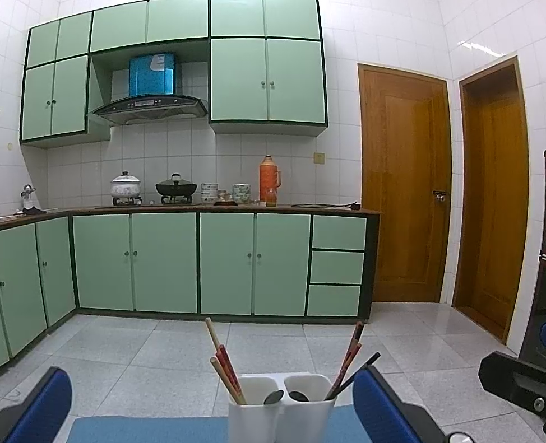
What distance is there between the surface at (175,189) and the white two-cup utensil holder at (278,421)?
approx. 215 cm
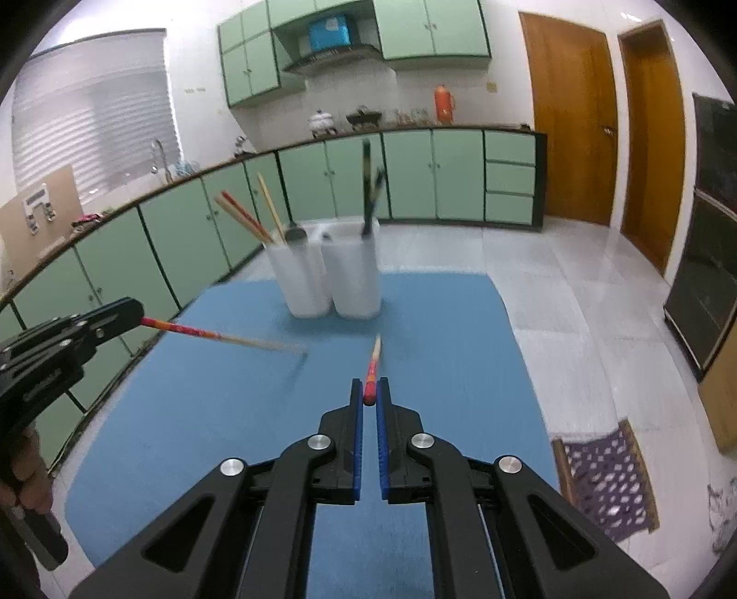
What distance is there between the blue mat at (194,414) and the surface at (578,167)?
approx. 296 cm
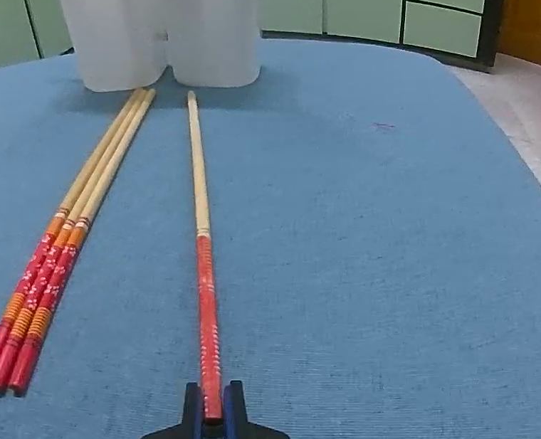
What distance is there between the single chopstick at (201,240) and the surface at (423,263)?
approx. 9 cm
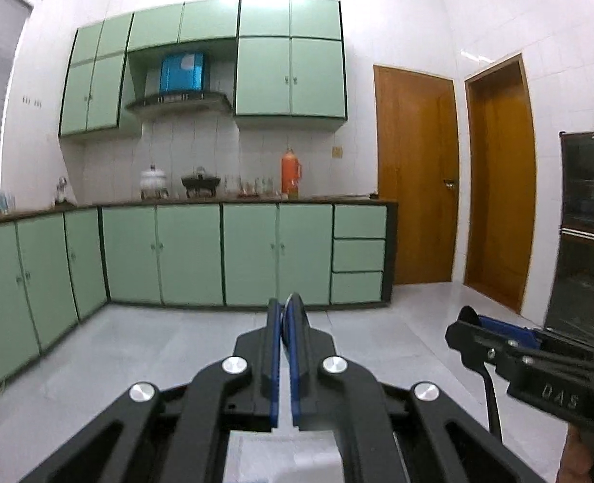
What distance is there between the surface at (260,131) and the surface at (352,135)?
approx. 79 cm
